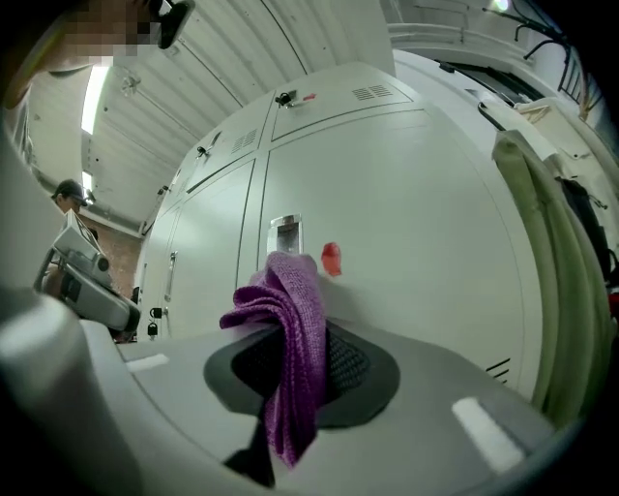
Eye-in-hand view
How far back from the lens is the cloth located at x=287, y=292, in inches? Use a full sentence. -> The cloth located at x=287, y=292 appears at a camera distance of 3.6in.
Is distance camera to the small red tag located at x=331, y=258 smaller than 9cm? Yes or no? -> No.
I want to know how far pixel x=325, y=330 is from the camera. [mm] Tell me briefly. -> The distance from the camera to pixel x=325, y=330 is 85mm.
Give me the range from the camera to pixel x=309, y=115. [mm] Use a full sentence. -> Seen from the camera, pixel x=309, y=115 lies at a depth of 228mm.
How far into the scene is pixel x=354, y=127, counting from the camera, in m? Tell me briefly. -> Pixel x=354, y=127 has a depth from the camera of 0.175m.
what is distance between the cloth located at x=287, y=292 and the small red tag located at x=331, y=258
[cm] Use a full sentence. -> The vector from the cloth located at x=287, y=292 to the small red tag located at x=331, y=258 has a length of 5.7cm.
